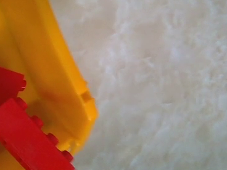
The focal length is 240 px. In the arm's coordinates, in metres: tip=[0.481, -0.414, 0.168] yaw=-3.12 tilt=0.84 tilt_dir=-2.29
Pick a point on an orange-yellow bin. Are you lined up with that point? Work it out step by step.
Orange-yellow bin: at (40, 36)
Where the gripper would land if lowered vertically: (37, 115)
Error right in the picture ≈ 0.000 m
Error up in the picture ≈ 0.053 m
Picture right, in the arm's axes = (cos(yaw), sin(yaw)) = (cos(-3.12), sin(-3.12)) = (-1.000, -0.022)
Picture up, in the arm's axes = (-sin(yaw), cos(yaw)) = (0.022, -1.000)
Move = error right · picture right + error up · picture up = 0.000 · (-1.000, -0.022) + 0.053 · (0.022, -1.000) = (0.001, -0.053) m
Target = tip + move = (0.481, -0.414) + (0.001, -0.053) = (0.482, -0.467) m
Length of the move = √(0.001² + (-0.053)²) = 0.053 m
Lined up (within 0.02 m)? 0.053 ≥ 0.02, so no
